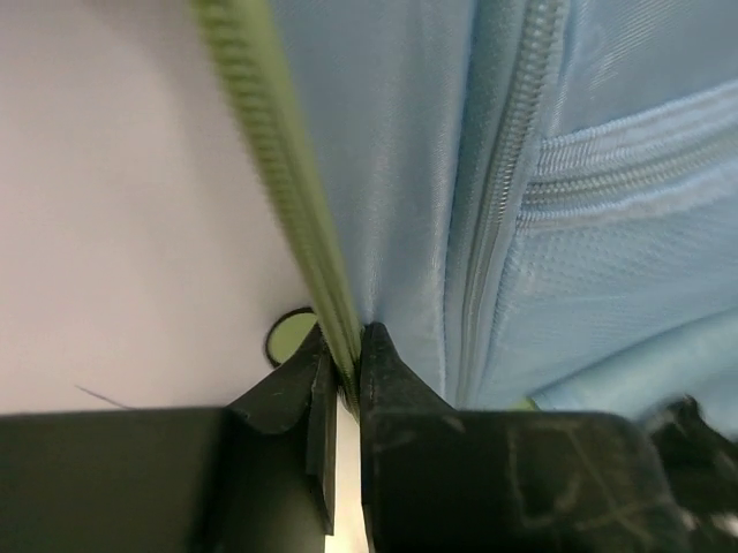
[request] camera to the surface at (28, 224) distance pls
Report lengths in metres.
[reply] The depth is 0.216 metres.
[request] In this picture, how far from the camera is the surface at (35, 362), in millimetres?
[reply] Somewhere near 303 millimetres.
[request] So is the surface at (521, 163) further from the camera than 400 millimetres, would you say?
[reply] no
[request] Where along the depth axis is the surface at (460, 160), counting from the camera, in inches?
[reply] Around 7.2 inches.
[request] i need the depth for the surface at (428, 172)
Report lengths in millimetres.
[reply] It's roughly 178 millimetres from the lens.
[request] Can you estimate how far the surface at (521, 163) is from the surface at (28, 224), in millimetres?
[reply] Approximately 230 millimetres.
